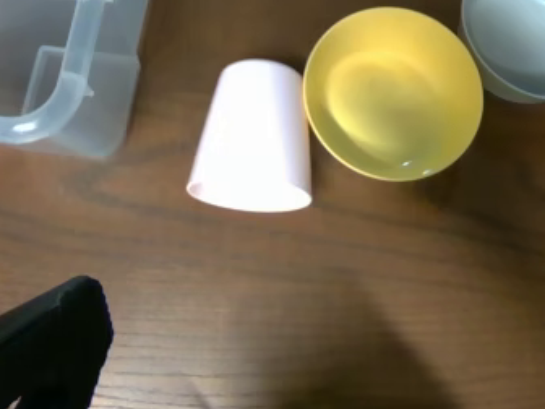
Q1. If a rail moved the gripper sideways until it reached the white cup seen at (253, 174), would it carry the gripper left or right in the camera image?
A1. left

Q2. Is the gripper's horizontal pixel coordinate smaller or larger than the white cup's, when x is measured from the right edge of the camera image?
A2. smaller

